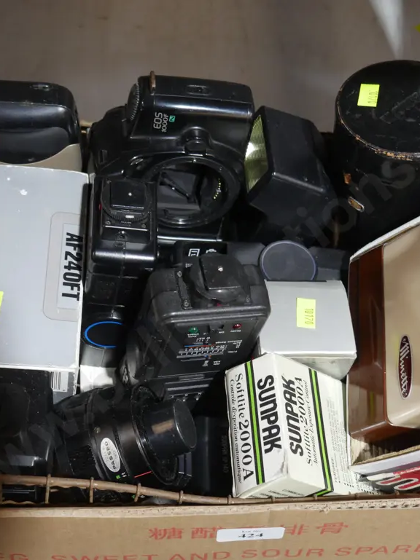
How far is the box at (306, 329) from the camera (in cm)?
63.9
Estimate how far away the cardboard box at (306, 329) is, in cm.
63.9
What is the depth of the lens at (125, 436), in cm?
52.2
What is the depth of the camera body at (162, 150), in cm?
65.4
